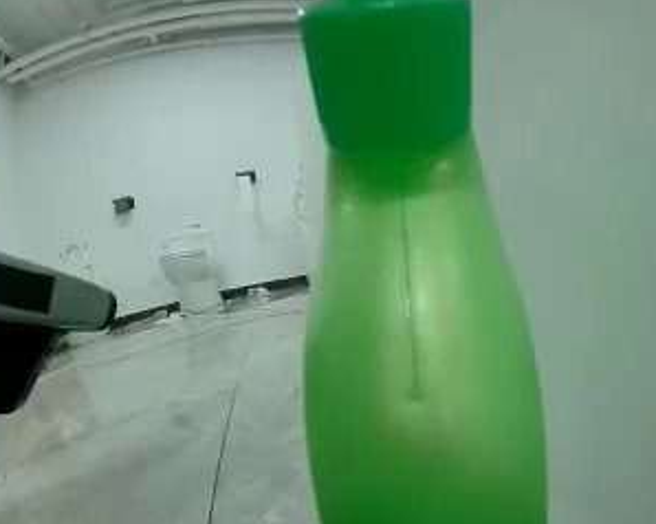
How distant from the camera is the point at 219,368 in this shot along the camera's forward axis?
2.444 feet

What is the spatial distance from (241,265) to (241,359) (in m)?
2.663

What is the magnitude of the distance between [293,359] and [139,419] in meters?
0.305

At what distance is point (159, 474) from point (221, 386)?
275 mm

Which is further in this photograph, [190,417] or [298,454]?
[190,417]

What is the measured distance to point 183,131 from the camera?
130.82 inches

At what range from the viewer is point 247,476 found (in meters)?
0.291

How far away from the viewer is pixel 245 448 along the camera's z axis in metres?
0.350

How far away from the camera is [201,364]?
823 millimetres

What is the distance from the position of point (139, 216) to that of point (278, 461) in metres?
3.457

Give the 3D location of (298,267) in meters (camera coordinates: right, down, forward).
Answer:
(-0.291, 0.050, 3.431)

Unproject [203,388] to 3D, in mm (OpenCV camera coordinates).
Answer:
(-246, 224, 618)

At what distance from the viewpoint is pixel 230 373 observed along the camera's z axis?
0.682 meters

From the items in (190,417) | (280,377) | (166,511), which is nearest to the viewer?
(166,511)

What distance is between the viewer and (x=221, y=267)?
333.3 centimetres

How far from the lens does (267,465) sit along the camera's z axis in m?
0.303

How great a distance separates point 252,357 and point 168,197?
295.5 centimetres

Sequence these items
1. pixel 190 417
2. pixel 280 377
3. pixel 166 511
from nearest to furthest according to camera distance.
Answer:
pixel 166 511 → pixel 190 417 → pixel 280 377

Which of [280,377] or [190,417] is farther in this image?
[280,377]

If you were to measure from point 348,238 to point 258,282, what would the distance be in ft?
10.957

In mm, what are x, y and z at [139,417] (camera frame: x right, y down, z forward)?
(-341, 240, 536)

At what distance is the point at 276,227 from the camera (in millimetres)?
3409

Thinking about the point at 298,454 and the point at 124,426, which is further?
the point at 124,426
